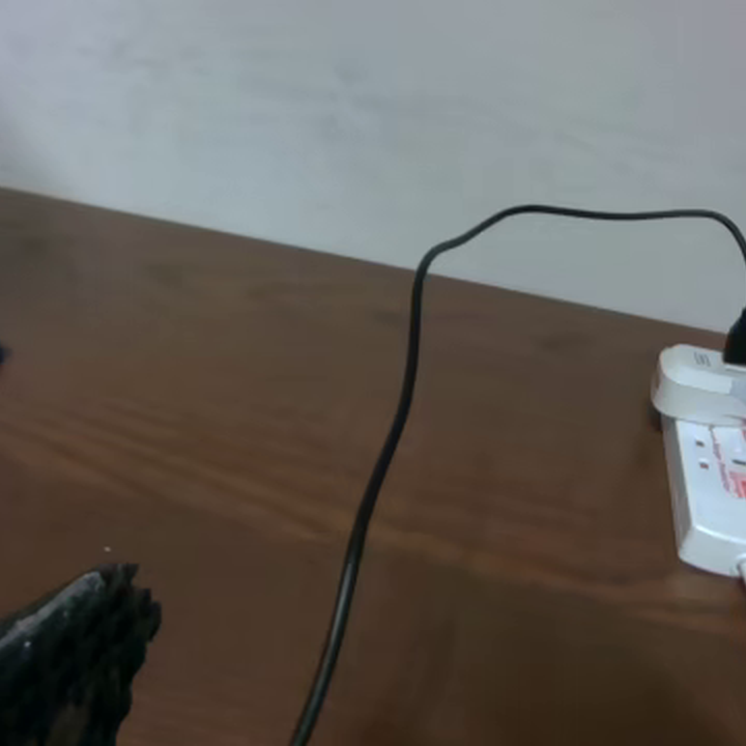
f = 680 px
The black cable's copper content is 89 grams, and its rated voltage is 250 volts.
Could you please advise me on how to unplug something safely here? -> Grip the body of the plug firmly and pull it straight out, rather than tugging on the cable.
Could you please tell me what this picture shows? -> It shows a brown wooden surface against a pale wall, with a black cable running across it and a white power strip at the right edge.
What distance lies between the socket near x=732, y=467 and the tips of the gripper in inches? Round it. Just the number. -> 13
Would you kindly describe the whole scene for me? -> A brown wood-grain surface meets a pale, plain wall at the back. A black cable curves up from the bottom and over towards a white power strip with plugs in it, which is partly cut off at the right. A dark, rough-textured gripper tip is visible in the lower left corner.
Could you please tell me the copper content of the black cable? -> 89 grams
